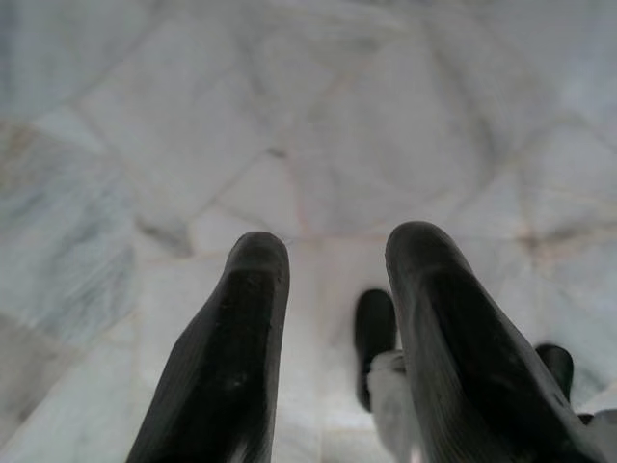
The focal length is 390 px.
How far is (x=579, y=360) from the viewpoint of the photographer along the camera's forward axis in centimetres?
63.8

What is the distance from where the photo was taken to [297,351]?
64.7 cm

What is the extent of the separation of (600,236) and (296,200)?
1.690ft

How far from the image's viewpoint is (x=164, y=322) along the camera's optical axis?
0.655m

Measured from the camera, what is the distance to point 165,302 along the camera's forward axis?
659mm

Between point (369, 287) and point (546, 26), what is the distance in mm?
666

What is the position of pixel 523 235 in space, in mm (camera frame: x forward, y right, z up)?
(660, 352, -2)

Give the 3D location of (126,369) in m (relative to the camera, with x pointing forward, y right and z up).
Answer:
(0.649, -0.313, -0.225)

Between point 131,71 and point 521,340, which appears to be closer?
point 521,340

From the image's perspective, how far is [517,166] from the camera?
68.0 centimetres

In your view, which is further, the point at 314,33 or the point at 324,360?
the point at 314,33

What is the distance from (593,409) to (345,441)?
0.401m

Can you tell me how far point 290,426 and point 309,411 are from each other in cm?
4.0

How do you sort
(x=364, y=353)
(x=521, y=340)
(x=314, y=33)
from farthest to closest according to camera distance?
(x=314, y=33), (x=364, y=353), (x=521, y=340)

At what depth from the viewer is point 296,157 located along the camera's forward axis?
68.3cm

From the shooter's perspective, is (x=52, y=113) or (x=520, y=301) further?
(x=52, y=113)

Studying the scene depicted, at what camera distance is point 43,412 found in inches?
25.45

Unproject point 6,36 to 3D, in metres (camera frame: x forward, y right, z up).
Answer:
(0.849, -0.673, 0.435)

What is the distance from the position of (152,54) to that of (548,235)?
84.7 centimetres

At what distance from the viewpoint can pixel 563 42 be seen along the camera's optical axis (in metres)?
0.796

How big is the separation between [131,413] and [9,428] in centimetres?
20.4

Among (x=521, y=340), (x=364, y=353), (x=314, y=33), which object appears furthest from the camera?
(x=314, y=33)

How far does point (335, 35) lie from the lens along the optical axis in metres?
0.773
